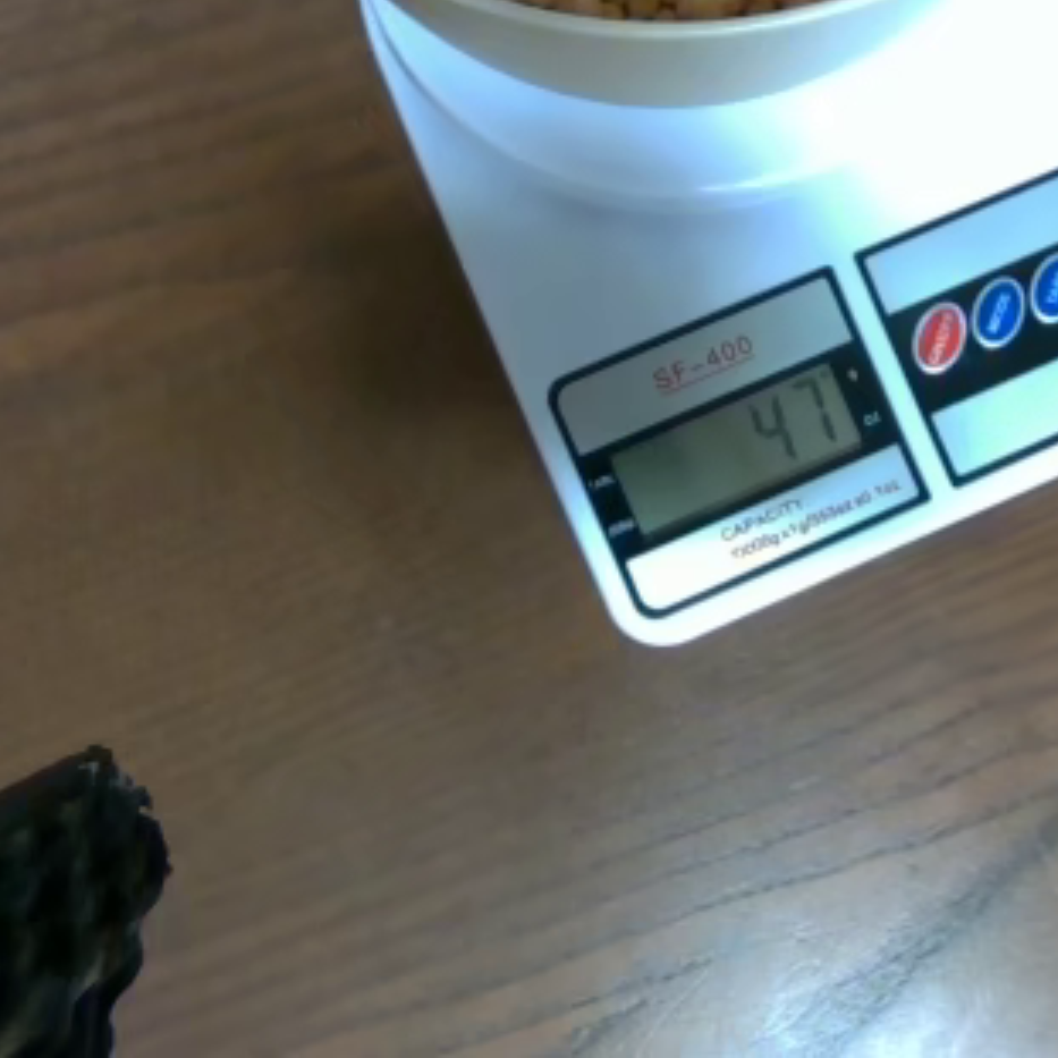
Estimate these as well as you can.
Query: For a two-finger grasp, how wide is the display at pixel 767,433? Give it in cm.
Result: 1.9 cm
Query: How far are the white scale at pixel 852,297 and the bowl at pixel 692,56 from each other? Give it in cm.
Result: 8.5 cm
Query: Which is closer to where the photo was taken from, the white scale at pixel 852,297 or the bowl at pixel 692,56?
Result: the bowl
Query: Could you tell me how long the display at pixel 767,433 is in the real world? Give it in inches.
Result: 2.0 in
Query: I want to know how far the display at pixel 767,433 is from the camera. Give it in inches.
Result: 9.5 in
